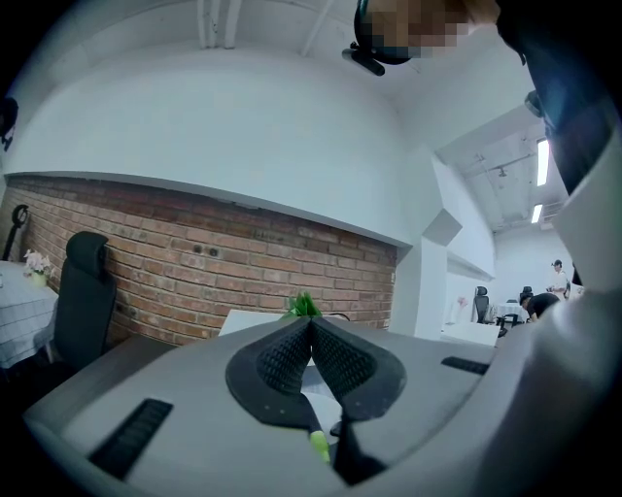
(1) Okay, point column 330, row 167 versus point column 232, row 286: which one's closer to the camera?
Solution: point column 232, row 286
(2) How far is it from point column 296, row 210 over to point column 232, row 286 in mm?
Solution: 413
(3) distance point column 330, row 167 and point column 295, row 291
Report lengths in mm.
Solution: 609
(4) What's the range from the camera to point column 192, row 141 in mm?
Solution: 423
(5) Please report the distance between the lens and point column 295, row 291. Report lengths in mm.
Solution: 655
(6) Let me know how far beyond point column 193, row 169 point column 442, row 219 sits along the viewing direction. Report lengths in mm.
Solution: 305
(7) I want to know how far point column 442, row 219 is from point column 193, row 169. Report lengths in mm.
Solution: 1297
